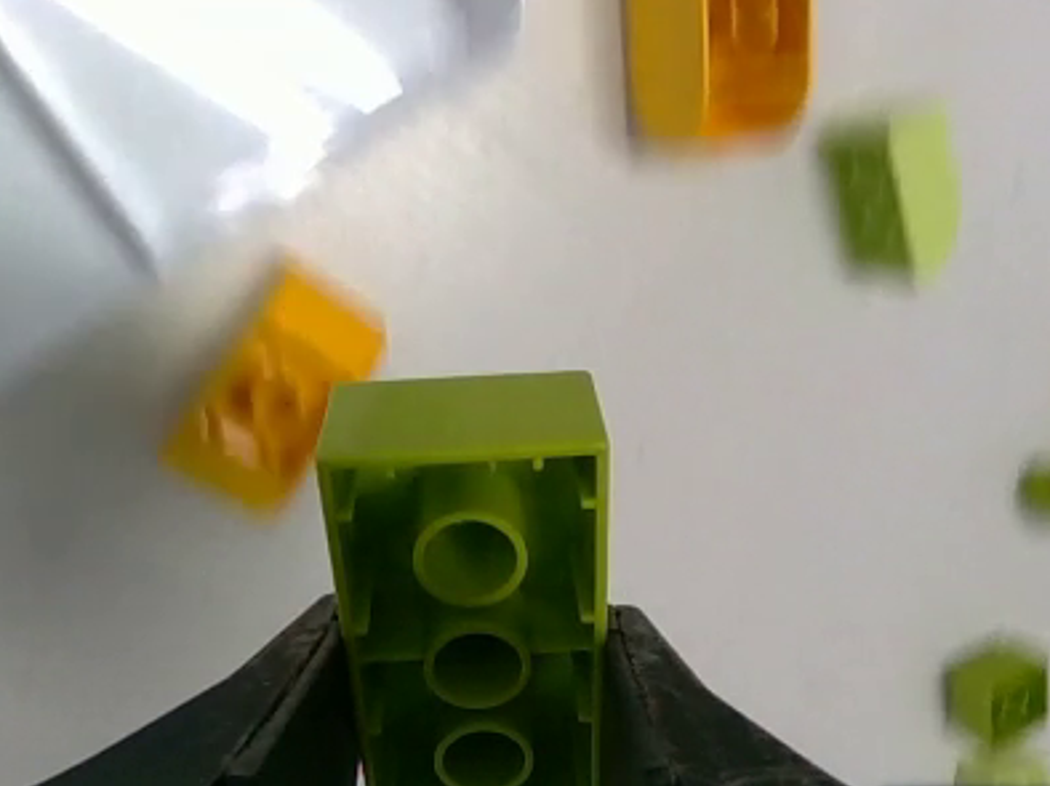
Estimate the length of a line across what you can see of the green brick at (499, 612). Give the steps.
Real size: about 3.2 cm
Endpoints: (342, 621), (605, 607)
Apparent size = sqrt((605 - 342)^2 + (621 - 607)^2) = 263 px
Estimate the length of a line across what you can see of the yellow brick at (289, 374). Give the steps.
Real size: about 5.8 cm
Endpoints: (213, 489), (342, 296)
Apparent size = sqrt((342 - 213)^2 + (489 - 296)^2) = 232 px
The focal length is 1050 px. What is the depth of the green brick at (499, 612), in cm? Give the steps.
Depth = focal length * real size / apparent size = 1050 * 3.2 / 263 = 12.8 cm
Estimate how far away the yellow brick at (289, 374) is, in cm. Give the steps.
Depth = focal length * real size / apparent size = 1050 * 5.8 / 232 = 26.2 cm
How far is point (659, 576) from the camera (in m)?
0.346
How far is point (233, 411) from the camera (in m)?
0.259
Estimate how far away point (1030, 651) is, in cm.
42.8
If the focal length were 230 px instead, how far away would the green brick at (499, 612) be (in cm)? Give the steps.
Depth = focal length * real size / apparent size = 230 * 3.2 / 263 = 2.8 cm
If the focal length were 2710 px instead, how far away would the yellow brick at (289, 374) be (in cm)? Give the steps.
Depth = focal length * real size / apparent size = 2710 * 5.8 / 232 = 67.8 cm
